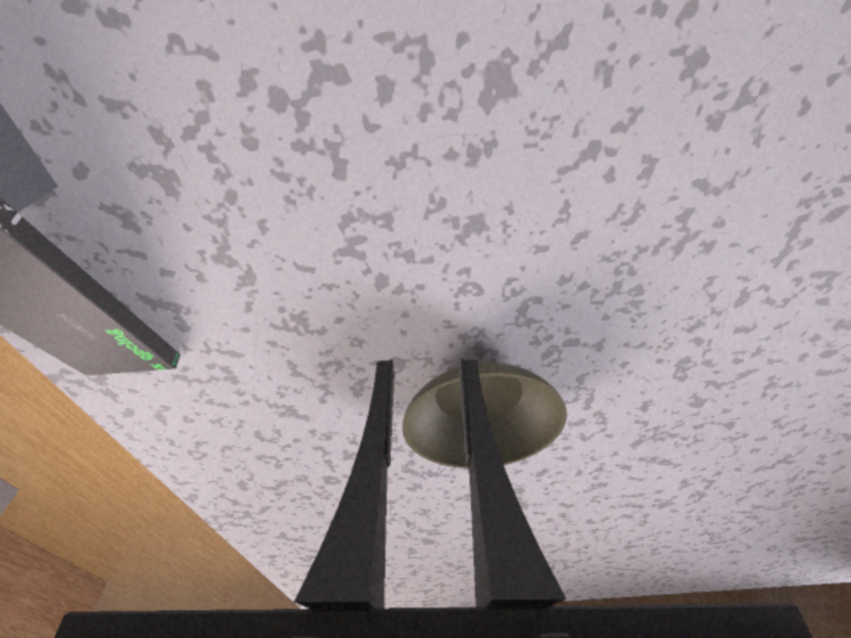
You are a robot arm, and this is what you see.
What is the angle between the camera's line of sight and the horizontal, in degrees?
49°.

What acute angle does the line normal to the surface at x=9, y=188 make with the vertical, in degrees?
90°.

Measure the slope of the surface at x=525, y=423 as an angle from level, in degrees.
45°.

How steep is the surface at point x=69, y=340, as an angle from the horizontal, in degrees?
14°.

